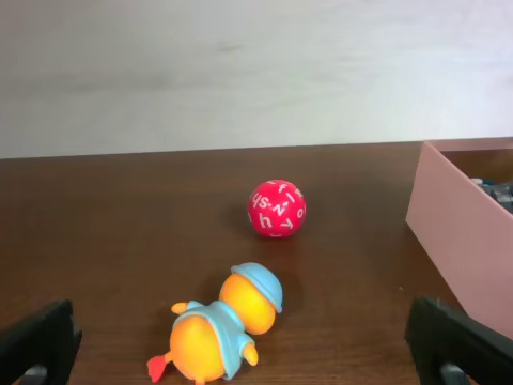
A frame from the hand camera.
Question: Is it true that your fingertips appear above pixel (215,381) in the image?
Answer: Yes

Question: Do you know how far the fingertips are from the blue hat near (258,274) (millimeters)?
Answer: About 194 millimeters

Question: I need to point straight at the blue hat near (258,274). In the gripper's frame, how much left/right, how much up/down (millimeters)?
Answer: Right 11 millimeters, then down 113 millimeters

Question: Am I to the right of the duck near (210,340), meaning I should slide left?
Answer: Yes

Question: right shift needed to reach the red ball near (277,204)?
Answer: Yes

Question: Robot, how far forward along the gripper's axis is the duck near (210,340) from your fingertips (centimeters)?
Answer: About 9.8 centimeters

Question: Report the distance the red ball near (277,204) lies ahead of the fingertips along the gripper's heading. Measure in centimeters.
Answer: About 25.6 centimeters

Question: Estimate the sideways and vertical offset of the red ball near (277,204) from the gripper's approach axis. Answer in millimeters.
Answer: Right 34 millimeters, then down 101 millimeters

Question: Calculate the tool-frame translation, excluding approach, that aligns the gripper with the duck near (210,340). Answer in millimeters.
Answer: Left 24 millimeters, then down 123 millimeters

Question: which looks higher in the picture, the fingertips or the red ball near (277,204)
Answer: The red ball near (277,204)

